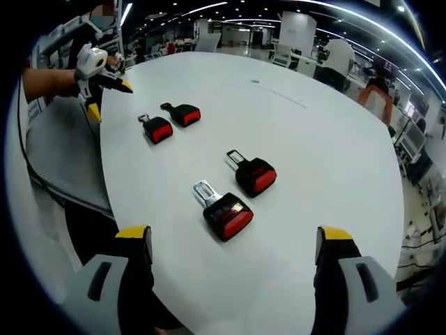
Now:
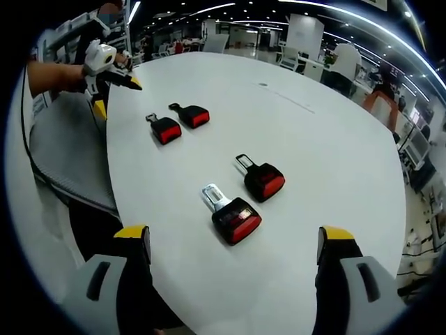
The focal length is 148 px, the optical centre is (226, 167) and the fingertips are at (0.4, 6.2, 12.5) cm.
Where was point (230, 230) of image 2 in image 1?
[221, 225]
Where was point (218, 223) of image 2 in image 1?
[209, 219]
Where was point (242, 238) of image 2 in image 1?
[234, 234]
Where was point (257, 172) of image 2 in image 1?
[248, 167]
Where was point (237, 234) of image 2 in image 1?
[229, 230]
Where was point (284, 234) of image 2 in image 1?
[278, 229]
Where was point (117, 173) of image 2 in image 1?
[111, 174]
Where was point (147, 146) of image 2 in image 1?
[139, 146]
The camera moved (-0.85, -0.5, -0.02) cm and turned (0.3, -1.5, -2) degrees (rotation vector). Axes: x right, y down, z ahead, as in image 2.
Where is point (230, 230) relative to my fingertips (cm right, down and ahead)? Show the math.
In image 1: (221, 225)
Lens distortion: small
Without the rotation = (221, 225) rotated by (-0.3, 1.5, 2) degrees = (223, 226)
Shift in x = 223 - 230 = -7 px, too small to triangulate
Estimated depth ≈ 16.8 cm
Right of the camera ≈ 0.5 cm
Down from the camera ≈ 7.6 cm
From the fingertips = (right, down, depth) - fingertips = (0.5, 7.6, 16.8) - (0.4, 6.2, 12.5) = (0.1, 1.4, 4.3) cm
If I closed now, would that point be between the fingertips? no
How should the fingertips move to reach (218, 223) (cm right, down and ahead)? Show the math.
In image 1: (209, 219)
Lens distortion: small
Without the rotation = (209, 219) rotated by (-0.3, 1.5, 2) degrees = (211, 219)
Shift in x = 211 - 218 = -7 px, too small to triangulate
Estimated depth ≈ 17.7 cm
Right of the camera ≈ -1.0 cm
Down from the camera ≈ 7.0 cm
From the fingertips = (right, down, depth) - fingertips = (-1.0, 7.0, 17.7) - (0.4, 6.2, 12.5) = (-1.4, 0.8, 5.2) cm
If I closed now, would that point be between the fingertips? no
